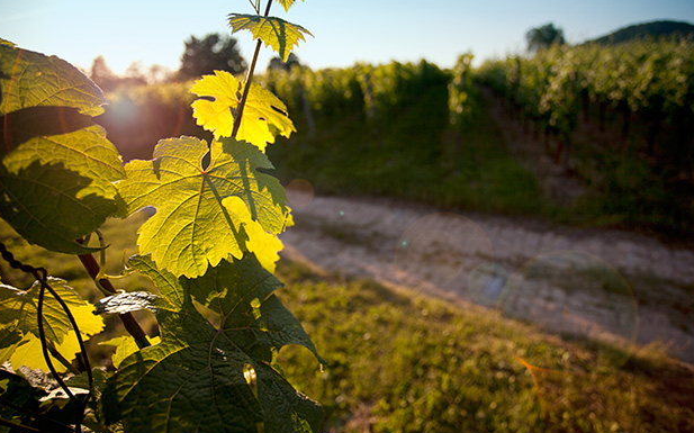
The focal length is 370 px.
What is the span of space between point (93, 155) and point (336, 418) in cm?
376

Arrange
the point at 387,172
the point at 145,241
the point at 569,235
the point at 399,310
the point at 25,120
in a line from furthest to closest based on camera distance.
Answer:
the point at 387,172
the point at 569,235
the point at 399,310
the point at 145,241
the point at 25,120

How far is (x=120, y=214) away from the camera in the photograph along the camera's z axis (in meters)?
0.61

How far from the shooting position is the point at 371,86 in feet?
52.3

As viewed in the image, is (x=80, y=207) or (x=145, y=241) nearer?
(x=80, y=207)

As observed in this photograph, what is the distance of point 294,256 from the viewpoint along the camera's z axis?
8366 mm

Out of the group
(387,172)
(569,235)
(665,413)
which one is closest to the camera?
(665,413)

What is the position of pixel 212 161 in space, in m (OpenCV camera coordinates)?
(-0.26, -0.11, 0.71)

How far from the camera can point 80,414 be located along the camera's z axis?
591mm

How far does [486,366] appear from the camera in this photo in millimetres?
4225

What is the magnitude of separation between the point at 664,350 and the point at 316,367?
4.62 metres

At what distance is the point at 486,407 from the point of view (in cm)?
363

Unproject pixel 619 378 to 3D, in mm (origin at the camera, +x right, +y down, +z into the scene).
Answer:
(3005, 1786, 4080)

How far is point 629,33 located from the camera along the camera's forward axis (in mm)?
54533

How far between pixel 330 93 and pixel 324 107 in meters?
0.87

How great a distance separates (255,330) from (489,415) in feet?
11.7

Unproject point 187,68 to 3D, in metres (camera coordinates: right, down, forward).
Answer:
(-22.67, -21.10, 51.70)

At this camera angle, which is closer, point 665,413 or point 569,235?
point 665,413

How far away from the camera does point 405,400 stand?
12.5 ft

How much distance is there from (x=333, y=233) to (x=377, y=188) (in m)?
2.67

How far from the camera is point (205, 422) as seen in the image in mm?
561

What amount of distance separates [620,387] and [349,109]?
15.5 m

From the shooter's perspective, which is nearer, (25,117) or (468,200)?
(25,117)
